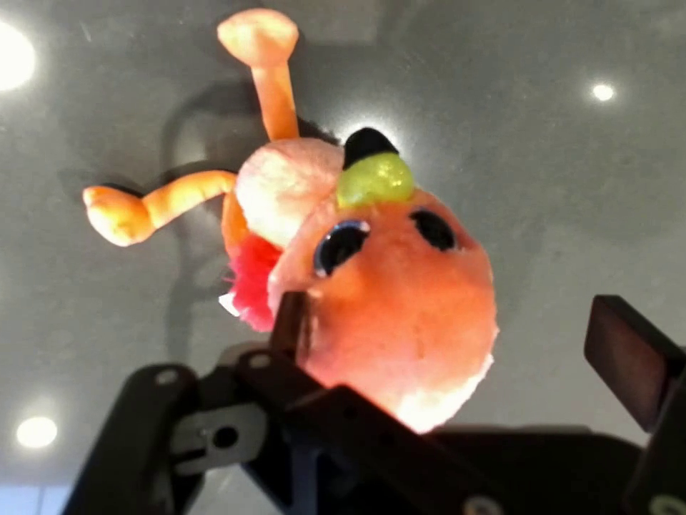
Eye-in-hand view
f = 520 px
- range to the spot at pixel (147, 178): 27.3 centimeters
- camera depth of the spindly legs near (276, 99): 26.2 centimeters
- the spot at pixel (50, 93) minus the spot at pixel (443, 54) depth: -5.1 centimeters
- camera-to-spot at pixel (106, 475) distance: 8.2 centimeters
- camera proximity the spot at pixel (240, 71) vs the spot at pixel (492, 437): the spot at pixel (492, 437)
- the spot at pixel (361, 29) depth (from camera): 27.3 centimeters
